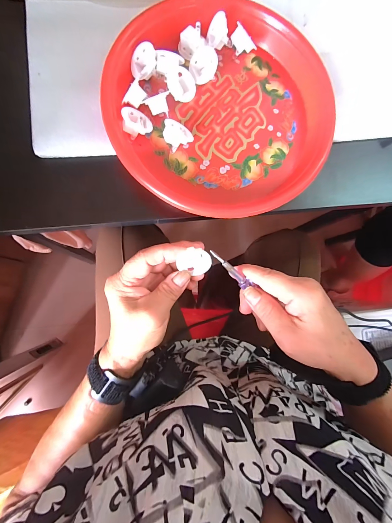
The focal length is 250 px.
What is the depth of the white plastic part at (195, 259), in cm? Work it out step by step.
Endpoints: (175, 261), (212, 261)
Real size ≈ 3.6 cm
Apparent size = 212 − 175 = 37 px
Depth = focal length × real size ÷ apparent size = 250 × 3.6 ÷ 37 = 24.3 cm
